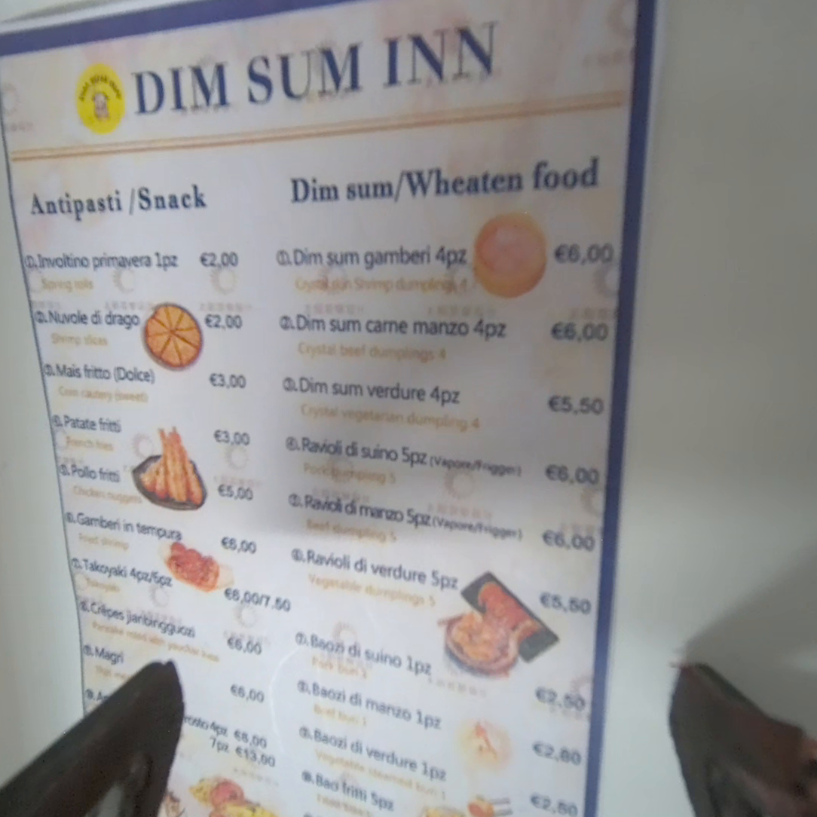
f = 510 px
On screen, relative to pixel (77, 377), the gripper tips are lower.
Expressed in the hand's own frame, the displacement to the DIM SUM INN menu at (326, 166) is 2.1 cm left, 8.2 cm up and 4.0 cm forward.
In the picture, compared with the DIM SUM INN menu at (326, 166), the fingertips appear lower.
